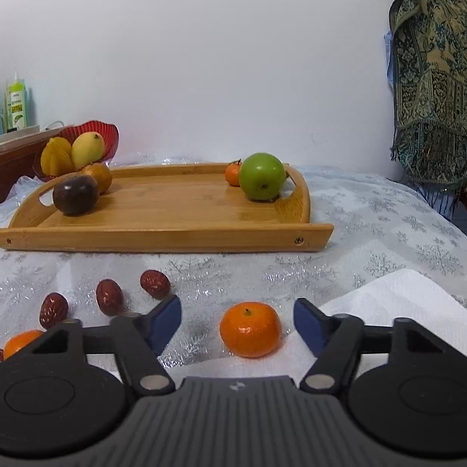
(1) If you tore the picture into two strips with a vertical tear separating the green apple from the patterned shawl, which strip would the green apple be on, the right or left strip?
Solution: left
(2) To crop this photo so the patterned shawl stays in but the green apple is cut off, which side should I trim from, right or left?
Solution: left
